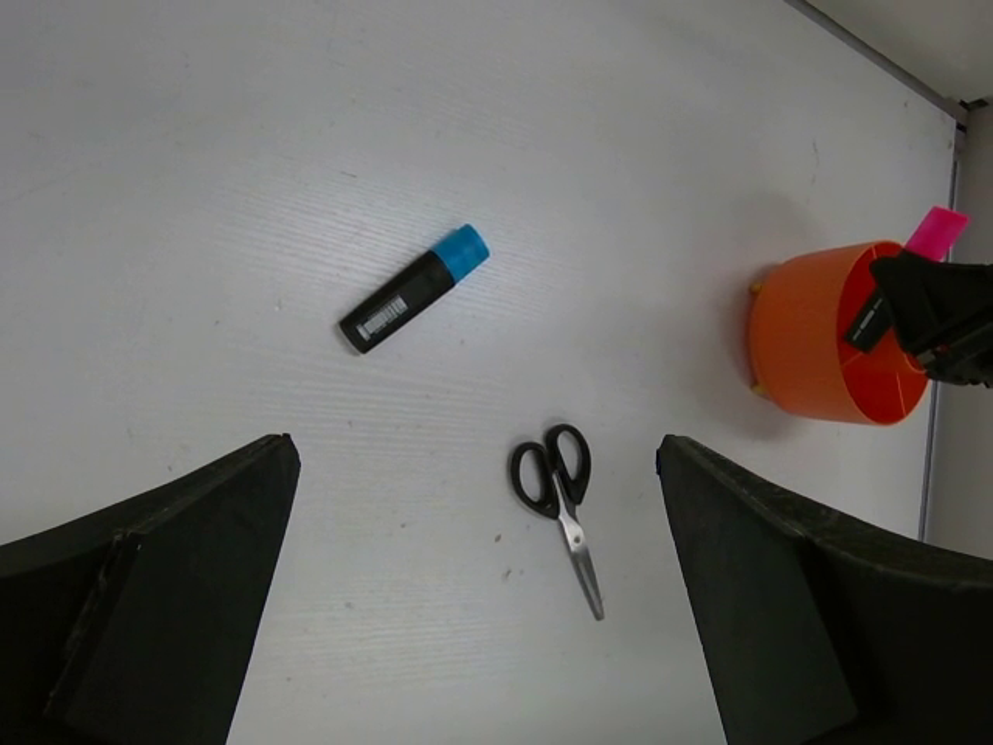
Q1. To slide the orange tub seen at (809, 301) toward the centre of the photo, which side of it should I push, right or left?
A1. Right

Q2. If the camera pans steadily, which direction, left or right, keeps the orange tub seen at (809, 301) in view the longest?
A2. Right

